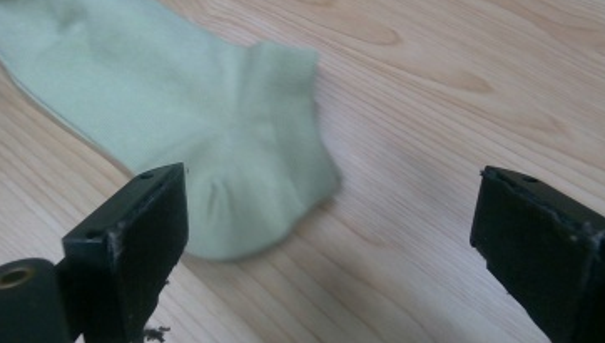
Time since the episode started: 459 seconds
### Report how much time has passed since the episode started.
459 seconds

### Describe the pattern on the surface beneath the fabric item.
curving wood grain lines

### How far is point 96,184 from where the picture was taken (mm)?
157 mm.

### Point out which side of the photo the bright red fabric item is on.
The fabric item is on the left side, but it is pale green, not bright red.

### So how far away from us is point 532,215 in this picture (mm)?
76 mm.

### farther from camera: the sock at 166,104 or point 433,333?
The sock at 166,104.

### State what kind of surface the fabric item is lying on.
It is lying on a light, wood-grained surface.

